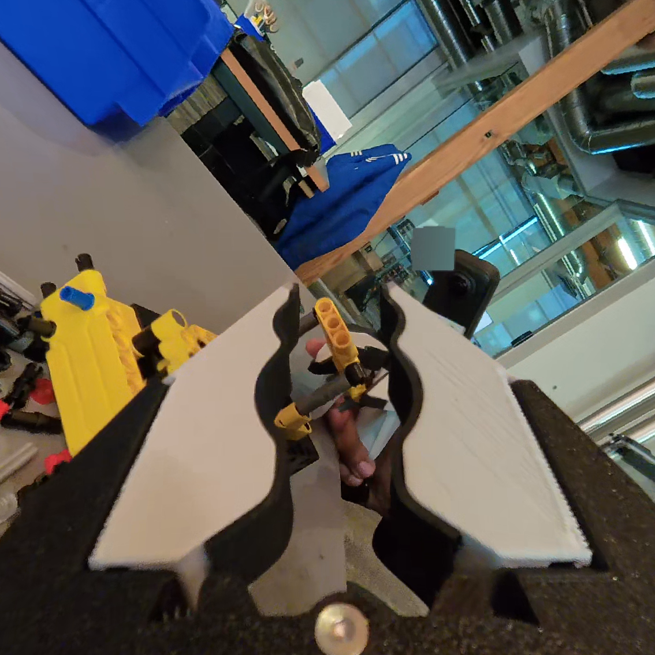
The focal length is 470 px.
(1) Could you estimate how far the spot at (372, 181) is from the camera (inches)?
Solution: Close to 72.8 inches.
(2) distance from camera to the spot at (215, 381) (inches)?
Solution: Depth: 3.7 inches.
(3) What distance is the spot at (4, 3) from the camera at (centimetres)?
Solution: The depth is 26.0 centimetres.
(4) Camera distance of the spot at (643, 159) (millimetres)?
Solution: Roughly 3687 millimetres from the viewpoint.
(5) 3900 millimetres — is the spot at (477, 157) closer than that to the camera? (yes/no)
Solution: Yes.
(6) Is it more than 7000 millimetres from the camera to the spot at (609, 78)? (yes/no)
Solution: No.
